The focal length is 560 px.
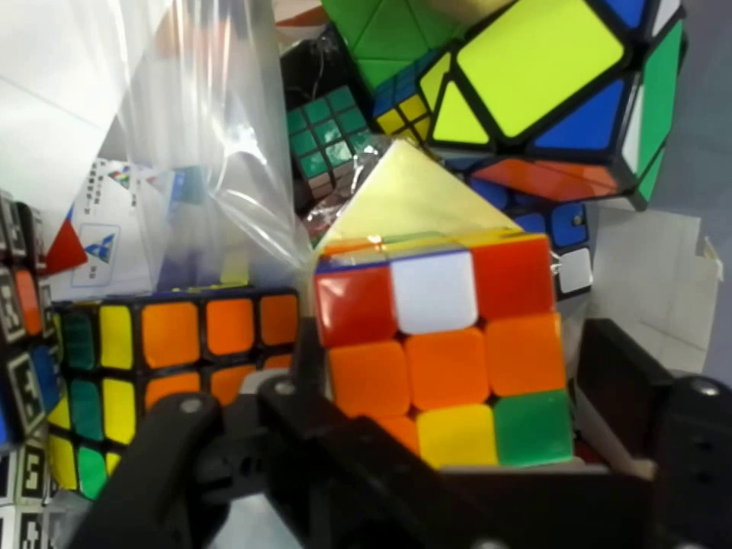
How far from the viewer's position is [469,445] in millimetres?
131

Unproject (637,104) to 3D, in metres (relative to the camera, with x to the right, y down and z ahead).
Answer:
(0.069, -0.043, 0.145)

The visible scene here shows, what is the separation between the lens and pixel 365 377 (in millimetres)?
127

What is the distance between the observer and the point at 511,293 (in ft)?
0.409

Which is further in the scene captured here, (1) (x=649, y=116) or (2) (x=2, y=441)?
(1) (x=649, y=116)

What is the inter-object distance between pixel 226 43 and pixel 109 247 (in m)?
0.071

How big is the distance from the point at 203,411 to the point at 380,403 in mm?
40

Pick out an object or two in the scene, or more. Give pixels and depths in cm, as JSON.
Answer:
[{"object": "multicoloured cube", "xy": [447, 366], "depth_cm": 12.7}, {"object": "bulky puzzle", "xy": [545, 77], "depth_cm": 15.5}, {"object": "orange-and-yellow cube", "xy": [171, 335], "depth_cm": 13.3}]

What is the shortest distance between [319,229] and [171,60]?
0.067 meters

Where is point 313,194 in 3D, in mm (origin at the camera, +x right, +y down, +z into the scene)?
(-19, -29, 203)

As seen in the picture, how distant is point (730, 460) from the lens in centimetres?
9.1

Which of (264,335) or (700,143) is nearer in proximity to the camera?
(264,335)

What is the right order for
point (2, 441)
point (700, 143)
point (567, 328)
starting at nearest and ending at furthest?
1. point (2, 441)
2. point (700, 143)
3. point (567, 328)

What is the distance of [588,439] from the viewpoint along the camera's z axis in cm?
23.6

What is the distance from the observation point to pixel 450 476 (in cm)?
9.6

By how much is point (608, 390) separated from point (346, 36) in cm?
16.3

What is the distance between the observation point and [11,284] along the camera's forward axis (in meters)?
0.117

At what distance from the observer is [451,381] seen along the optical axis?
0.420 feet
